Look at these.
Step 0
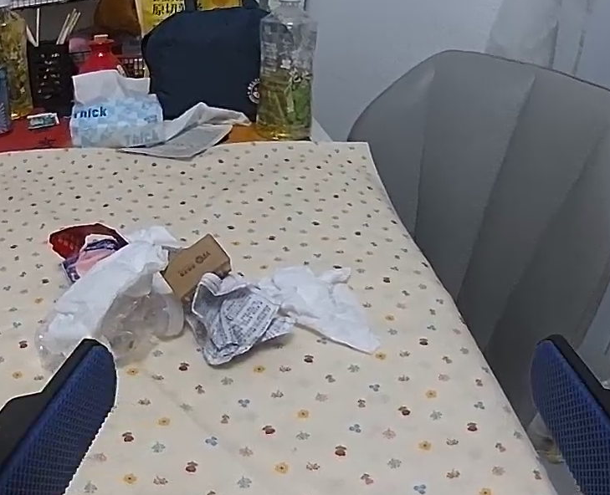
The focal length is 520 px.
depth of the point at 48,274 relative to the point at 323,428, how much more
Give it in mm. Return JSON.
{"estimate_mm": 116}
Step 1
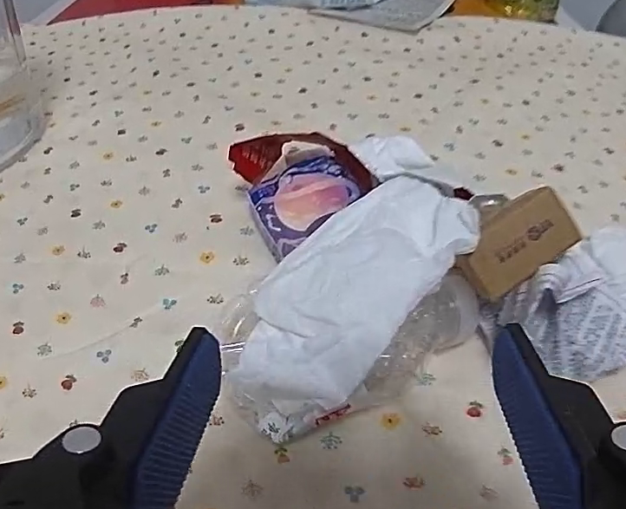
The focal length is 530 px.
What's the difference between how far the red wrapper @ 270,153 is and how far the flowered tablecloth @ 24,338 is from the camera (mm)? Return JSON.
{"estimate_mm": 55}
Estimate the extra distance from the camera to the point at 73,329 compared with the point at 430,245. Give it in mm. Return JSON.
{"estimate_mm": 51}
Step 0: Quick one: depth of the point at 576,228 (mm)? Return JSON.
{"estimate_mm": 602}
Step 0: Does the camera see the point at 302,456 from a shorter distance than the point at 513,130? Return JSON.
{"estimate": true}
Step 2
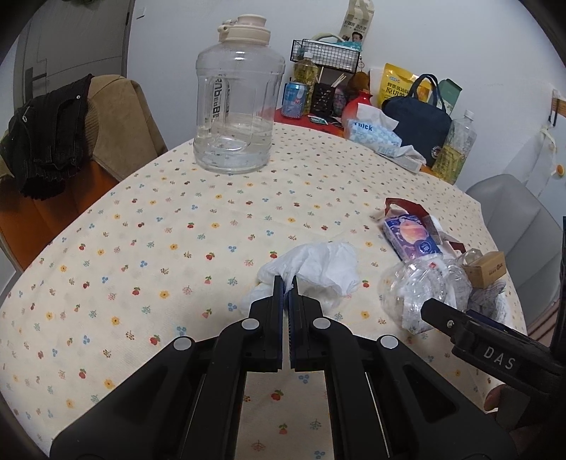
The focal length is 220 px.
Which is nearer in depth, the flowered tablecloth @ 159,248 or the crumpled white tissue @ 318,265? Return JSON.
{"estimate": "crumpled white tissue"}
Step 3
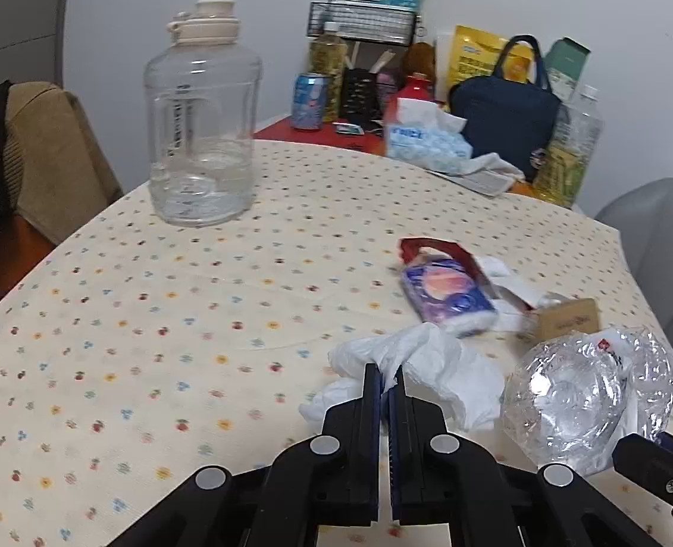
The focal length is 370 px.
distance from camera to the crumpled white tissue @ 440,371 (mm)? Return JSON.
{"estimate_mm": 121}
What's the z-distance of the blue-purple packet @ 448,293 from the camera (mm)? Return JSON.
{"estimate_mm": 281}
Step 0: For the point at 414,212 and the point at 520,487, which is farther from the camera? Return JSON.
{"estimate": "point at 414,212"}
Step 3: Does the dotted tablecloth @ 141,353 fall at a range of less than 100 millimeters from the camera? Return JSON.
{"estimate": false}
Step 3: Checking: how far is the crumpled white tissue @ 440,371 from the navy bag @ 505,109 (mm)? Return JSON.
{"estimate_mm": 637}
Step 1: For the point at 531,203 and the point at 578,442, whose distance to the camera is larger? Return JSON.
{"estimate": "point at 531,203"}
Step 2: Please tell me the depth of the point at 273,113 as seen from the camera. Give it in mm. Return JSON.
{"estimate_mm": 285}
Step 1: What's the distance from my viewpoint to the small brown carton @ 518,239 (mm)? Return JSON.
{"estimate_mm": 197}
